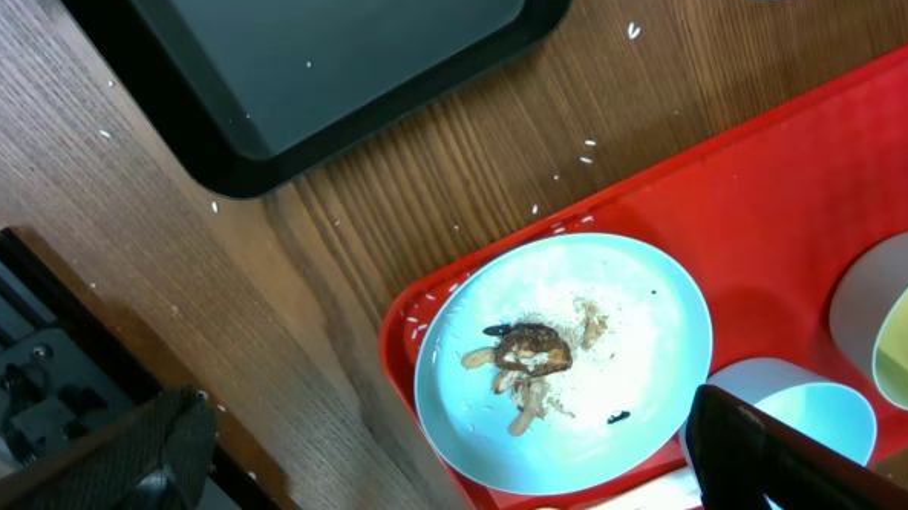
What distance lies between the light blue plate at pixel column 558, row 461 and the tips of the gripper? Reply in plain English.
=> From the fingertips, the distance to the light blue plate at pixel column 558, row 461 comes to 27.8 centimeters.
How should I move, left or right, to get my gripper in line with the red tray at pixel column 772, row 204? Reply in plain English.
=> Relative to the end effector, the red tray at pixel column 772, row 204 falls on the right.
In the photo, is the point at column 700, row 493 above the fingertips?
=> No.
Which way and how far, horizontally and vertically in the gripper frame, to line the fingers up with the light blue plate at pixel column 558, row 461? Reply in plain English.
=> Aligning the claw with the light blue plate at pixel column 558, row 461 in the gripper's own frame takes 7.2 centimeters to the right and 21.3 centimeters down.
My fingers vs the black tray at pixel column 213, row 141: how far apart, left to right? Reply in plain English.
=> I need to move sideways to line up with the black tray at pixel column 213, row 141, and the move is 11.7 centimeters to the left.
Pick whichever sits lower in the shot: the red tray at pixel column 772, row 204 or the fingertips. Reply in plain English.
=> The fingertips are lower in the shot.
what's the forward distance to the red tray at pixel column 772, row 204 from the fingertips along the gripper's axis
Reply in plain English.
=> The along-axis distance from the fingertips to the red tray at pixel column 772, row 204 works out to 21.0 centimeters.
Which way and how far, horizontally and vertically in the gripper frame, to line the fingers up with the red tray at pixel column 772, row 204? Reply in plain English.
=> In the gripper's own frame, pointing the fingers straight at the red tray at pixel column 772, row 204 calls for a shift of 19.6 centimeters to the right and 4.4 centimeters down.
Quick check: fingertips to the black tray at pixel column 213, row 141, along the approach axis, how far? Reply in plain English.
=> Measured along the approach axis, the fingertips are short of the black tray at pixel column 213, row 141 by 16.7 centimeters.
